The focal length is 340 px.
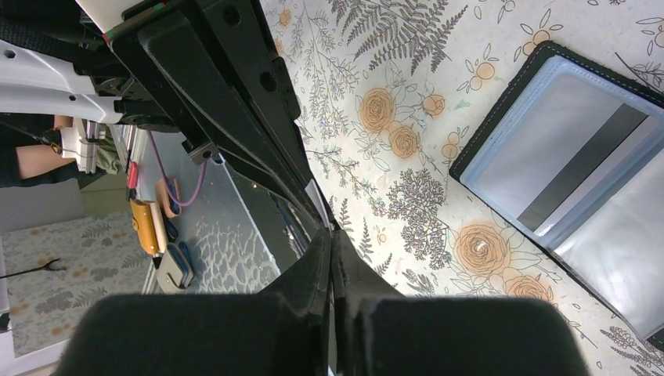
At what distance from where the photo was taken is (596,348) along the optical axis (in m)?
0.030

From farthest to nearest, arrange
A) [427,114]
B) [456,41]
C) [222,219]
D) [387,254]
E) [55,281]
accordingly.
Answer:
[55,281] > [222,219] > [387,254] > [427,114] > [456,41]

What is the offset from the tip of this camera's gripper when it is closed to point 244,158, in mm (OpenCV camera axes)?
(-51, -37, 46)

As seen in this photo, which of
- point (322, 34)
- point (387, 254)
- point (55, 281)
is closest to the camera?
point (387, 254)

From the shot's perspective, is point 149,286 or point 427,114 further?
point 149,286

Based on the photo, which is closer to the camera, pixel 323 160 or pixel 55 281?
pixel 323 160

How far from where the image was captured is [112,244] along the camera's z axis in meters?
2.111

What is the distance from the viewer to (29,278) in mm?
1757

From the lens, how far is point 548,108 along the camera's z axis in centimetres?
20.0

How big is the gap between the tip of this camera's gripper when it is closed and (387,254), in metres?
0.176

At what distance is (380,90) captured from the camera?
0.983 feet

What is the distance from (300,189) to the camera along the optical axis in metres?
0.177

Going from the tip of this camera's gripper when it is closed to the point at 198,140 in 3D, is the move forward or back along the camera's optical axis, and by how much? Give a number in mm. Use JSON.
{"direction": "forward", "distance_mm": 62}

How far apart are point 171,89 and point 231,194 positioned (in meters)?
0.352

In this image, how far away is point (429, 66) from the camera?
26.4 cm

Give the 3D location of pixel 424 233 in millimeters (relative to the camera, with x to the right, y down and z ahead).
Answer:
(74, 35, 283)

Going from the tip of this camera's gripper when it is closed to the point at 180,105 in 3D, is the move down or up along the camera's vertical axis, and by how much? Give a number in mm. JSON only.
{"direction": "up", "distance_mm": 63}

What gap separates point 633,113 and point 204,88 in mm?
216

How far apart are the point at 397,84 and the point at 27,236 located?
8.184 feet

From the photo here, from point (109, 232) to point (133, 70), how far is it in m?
2.468

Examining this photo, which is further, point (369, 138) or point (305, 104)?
point (305, 104)

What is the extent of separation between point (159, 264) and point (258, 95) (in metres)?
0.694

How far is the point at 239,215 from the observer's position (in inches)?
19.53

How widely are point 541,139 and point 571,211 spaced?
0.151ft

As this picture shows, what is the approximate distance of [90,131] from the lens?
3.855 ft

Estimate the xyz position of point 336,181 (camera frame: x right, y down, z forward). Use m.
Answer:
(0.001, -0.011, 0.351)

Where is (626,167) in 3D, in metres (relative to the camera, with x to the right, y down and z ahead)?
(0.155, -0.013, 0.179)
